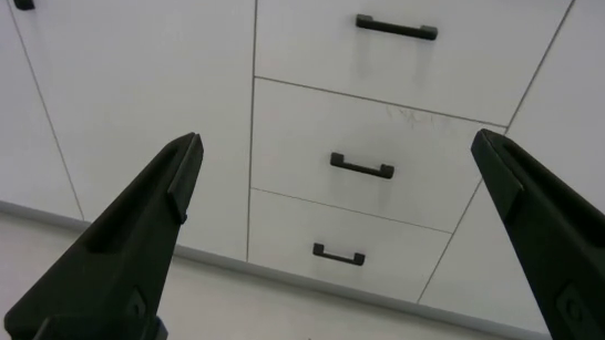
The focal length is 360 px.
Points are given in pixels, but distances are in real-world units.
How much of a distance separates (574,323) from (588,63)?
471 millimetres

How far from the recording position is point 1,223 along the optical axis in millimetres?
878

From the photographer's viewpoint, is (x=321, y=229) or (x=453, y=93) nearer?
(x=453, y=93)

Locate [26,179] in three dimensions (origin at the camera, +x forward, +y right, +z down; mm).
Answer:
(767, -570, 20)

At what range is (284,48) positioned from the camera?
1.596 ft

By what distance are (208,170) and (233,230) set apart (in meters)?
0.141

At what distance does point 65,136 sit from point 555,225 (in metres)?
0.763

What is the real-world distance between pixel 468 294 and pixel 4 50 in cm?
90.4

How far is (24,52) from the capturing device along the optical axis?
0.585 m

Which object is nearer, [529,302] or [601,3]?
[601,3]

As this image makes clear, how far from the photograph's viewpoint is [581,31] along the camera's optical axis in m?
0.402

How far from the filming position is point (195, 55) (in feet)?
1.708

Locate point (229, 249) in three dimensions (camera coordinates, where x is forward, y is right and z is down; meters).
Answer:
(0.744, -0.144, 0.161)

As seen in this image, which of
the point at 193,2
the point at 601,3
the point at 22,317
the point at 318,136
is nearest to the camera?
the point at 22,317

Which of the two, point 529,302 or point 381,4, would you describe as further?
point 529,302

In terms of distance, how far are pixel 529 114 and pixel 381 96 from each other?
0.194 meters

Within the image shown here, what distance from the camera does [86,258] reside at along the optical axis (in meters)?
0.080

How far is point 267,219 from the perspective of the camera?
0.674m

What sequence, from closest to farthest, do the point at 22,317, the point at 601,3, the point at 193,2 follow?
the point at 22,317, the point at 601,3, the point at 193,2

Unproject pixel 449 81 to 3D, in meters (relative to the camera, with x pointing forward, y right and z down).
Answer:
(0.466, 0.192, -0.116)

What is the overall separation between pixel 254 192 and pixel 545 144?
45.2 cm

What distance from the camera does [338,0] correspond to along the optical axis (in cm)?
43.9

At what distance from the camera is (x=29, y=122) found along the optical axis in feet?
2.199
